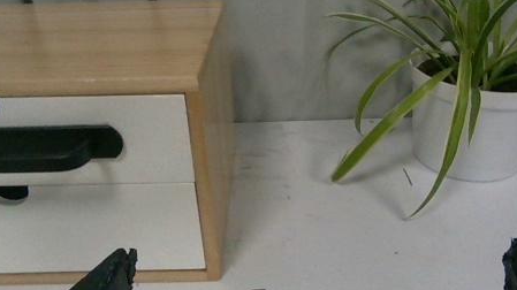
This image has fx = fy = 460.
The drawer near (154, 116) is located 264 millimeters from the end effector's fingertips.
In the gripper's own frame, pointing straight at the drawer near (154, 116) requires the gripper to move down.
